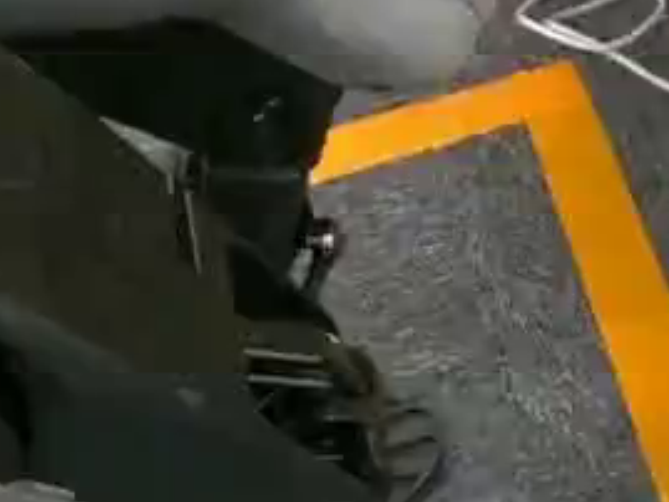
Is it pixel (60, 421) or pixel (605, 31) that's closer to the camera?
Pixel (60, 421).
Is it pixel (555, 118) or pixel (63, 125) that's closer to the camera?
Pixel (63, 125).
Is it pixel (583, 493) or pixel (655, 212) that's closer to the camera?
Pixel (583, 493).
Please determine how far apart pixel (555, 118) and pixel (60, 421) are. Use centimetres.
Roughly 79.6 cm in a straight line.
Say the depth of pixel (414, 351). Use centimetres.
Close to 87.3 cm.
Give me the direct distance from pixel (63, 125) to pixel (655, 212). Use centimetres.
It's about 69.8 cm.
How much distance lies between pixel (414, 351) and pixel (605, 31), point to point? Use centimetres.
Looks like 41.1 cm.
